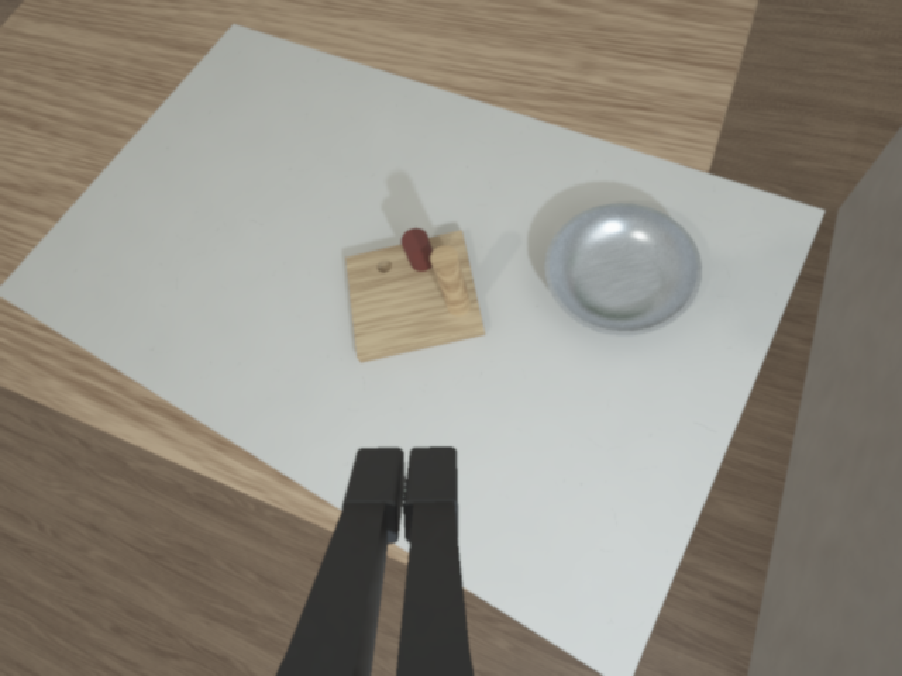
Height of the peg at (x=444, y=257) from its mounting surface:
7 centimeters
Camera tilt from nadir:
25°
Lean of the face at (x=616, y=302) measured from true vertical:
90°
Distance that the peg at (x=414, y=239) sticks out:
3 centimeters
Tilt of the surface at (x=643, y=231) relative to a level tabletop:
45°
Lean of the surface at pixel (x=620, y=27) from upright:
90°
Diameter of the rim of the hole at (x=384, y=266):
1 centimeter
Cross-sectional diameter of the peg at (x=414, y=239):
2 centimeters
